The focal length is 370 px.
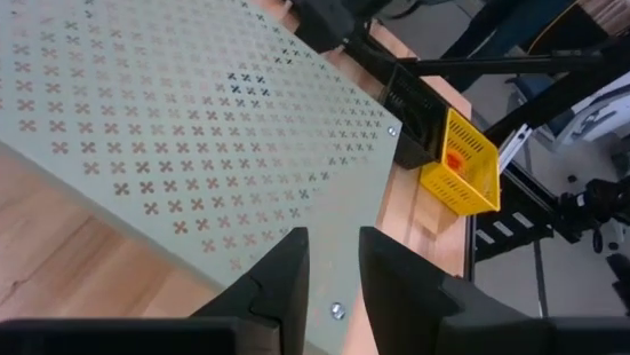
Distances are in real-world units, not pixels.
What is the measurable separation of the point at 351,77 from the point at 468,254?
32.3 cm

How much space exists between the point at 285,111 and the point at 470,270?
391mm

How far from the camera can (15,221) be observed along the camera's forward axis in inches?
10.00

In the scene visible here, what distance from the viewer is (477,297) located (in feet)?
0.215

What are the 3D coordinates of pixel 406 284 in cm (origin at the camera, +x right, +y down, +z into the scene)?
(1.7, 2.0, 7.1)

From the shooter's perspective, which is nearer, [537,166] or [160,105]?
[160,105]

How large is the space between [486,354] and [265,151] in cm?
19.4

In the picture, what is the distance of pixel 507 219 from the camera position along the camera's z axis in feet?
2.448

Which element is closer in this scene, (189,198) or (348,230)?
(189,198)

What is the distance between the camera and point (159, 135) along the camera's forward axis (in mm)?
194

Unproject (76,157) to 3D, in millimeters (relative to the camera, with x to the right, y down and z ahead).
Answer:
(-110, -9, 165)

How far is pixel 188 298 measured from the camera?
29.4 cm

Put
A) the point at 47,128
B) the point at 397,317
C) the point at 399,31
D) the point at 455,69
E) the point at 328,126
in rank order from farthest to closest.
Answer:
1. the point at 399,31
2. the point at 455,69
3. the point at 328,126
4. the point at 47,128
5. the point at 397,317

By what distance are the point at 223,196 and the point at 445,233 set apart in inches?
16.25

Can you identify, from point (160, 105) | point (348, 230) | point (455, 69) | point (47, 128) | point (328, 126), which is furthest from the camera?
point (455, 69)

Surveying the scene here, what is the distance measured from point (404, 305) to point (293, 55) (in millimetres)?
259

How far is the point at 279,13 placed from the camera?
1.907ft

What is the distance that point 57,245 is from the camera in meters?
0.261

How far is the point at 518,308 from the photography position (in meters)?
2.057

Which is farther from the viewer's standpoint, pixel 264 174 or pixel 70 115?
pixel 264 174

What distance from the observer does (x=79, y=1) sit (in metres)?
0.209

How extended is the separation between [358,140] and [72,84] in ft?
0.622

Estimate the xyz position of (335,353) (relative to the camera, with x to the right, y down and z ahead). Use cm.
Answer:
(1.0, 9.0, 18.9)
